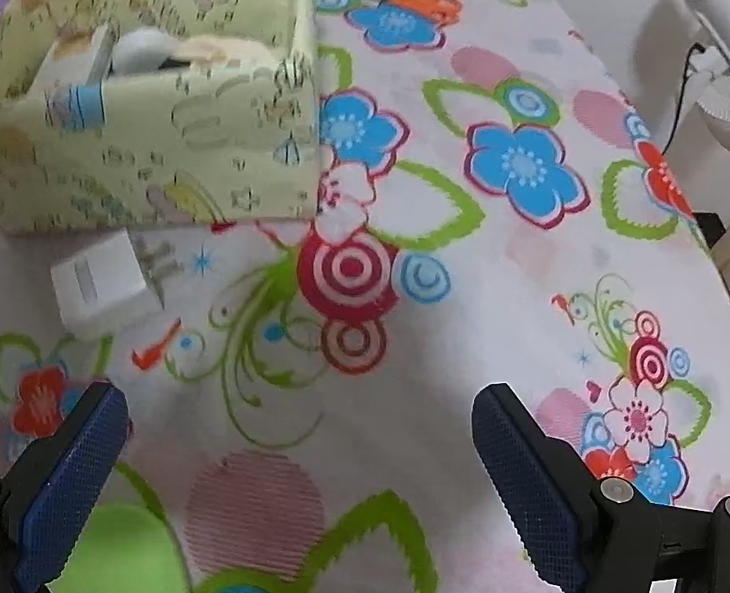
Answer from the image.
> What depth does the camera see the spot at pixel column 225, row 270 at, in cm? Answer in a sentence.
The z-distance from the camera to the spot at pixel column 225, row 270 is 23.2 centimeters.
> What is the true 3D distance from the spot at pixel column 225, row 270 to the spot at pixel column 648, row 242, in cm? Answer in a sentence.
Measured point to point, the spot at pixel column 225, row 270 and the spot at pixel column 648, row 242 are 24.4 centimeters apart.
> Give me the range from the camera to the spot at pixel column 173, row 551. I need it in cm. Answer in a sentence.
Along the camera's viewing axis, the spot at pixel column 173, row 551 is 16.5 centimeters out.
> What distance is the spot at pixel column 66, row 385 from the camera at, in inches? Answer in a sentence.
The spot at pixel column 66, row 385 lies at roughly 7.8 inches from the camera.
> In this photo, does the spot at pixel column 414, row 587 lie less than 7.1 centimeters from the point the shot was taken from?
nope
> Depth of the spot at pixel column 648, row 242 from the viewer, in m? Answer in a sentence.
The range from the camera to the spot at pixel column 648, row 242 is 0.256 meters.
